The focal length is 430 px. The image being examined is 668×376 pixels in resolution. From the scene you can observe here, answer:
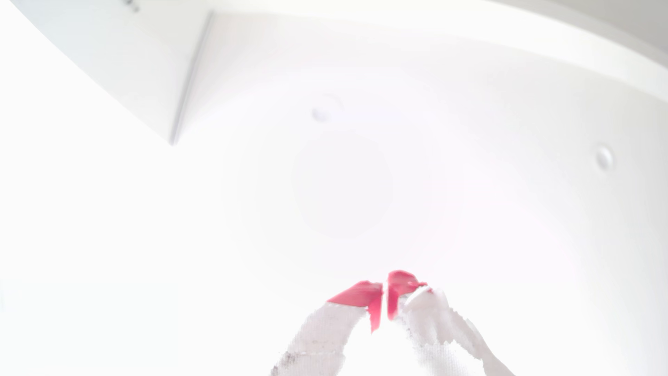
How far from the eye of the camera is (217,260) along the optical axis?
27.3 centimetres

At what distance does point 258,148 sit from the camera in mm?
286

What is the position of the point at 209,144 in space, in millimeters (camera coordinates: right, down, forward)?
(-99, -37, 286)

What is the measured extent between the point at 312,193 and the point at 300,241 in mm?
33

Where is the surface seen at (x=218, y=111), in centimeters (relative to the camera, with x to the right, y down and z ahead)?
(-9.4, -6.1, 28.9)

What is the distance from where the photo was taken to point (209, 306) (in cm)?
27.0

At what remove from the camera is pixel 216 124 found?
11.32 inches

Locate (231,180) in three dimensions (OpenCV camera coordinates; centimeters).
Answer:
(-8.1, -1.1, 28.1)

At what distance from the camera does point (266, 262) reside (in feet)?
0.91

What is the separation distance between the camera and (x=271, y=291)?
0.27m

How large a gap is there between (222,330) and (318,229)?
9.7 centimetres

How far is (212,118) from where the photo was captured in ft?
0.94

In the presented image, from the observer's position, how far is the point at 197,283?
271mm

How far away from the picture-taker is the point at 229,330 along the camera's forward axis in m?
0.27
